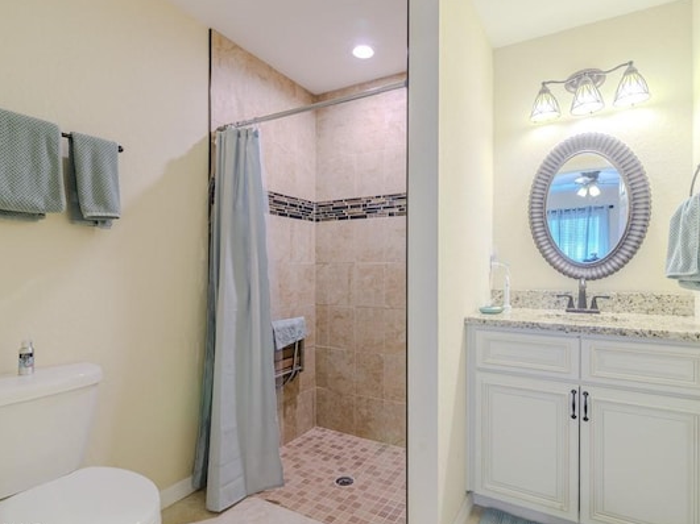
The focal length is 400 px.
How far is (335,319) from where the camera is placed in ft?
9.14

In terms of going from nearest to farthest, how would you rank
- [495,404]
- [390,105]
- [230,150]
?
1. [495,404]
2. [230,150]
3. [390,105]

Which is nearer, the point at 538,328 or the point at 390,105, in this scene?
the point at 538,328

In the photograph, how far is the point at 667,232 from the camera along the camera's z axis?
74.3 inches

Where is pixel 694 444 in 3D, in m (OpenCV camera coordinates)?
(1.26, 0.67, 1.37)

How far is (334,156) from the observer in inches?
110

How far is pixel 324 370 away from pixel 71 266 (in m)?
1.69

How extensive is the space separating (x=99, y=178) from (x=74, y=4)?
691mm

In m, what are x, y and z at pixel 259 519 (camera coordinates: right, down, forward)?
(-0.41, 1.18, 1.84)

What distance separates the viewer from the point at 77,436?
1.47 m

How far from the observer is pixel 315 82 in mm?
2714

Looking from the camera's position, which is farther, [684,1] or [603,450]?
[684,1]

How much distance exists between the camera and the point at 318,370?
9.39 feet

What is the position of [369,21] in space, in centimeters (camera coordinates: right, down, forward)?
(11, -124, 206)

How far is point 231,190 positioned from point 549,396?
5.84 feet

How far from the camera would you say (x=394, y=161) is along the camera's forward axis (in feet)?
8.37

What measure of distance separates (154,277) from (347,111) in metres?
1.63

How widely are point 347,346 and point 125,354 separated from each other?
135 cm

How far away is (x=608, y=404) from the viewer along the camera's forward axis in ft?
5.00

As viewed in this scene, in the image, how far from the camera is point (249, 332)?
2061mm

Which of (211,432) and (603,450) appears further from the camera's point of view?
(211,432)

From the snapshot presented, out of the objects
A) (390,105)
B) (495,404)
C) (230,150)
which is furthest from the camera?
(390,105)

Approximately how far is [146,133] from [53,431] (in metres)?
1.26
